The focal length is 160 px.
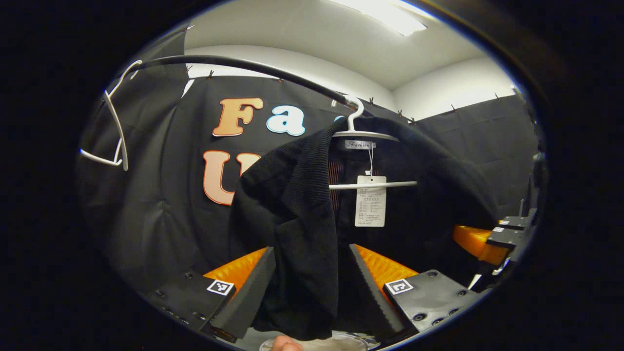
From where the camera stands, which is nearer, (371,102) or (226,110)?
(226,110)

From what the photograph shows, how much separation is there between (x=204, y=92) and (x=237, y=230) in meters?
1.069

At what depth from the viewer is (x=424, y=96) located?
135.3 cm

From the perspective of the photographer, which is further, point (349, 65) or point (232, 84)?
point (349, 65)

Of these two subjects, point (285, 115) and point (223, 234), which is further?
point (285, 115)

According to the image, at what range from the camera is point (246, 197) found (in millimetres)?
230

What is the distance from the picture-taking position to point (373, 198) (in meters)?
0.213

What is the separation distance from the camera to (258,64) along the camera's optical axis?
157 mm

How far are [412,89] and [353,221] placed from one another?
7.688 ft

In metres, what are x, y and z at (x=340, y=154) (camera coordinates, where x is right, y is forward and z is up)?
(0.046, 0.248, 0.042)

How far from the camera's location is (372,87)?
1699 mm

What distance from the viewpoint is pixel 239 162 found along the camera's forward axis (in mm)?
740

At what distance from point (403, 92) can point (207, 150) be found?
8.078 feet

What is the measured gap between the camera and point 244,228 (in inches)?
8.42

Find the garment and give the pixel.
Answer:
(302, 214)

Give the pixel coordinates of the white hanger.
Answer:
(363, 134)

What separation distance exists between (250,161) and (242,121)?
28.0cm

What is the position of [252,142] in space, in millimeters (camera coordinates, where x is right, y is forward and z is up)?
(-317, 776, 213)

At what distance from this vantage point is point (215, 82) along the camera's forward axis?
2.420ft
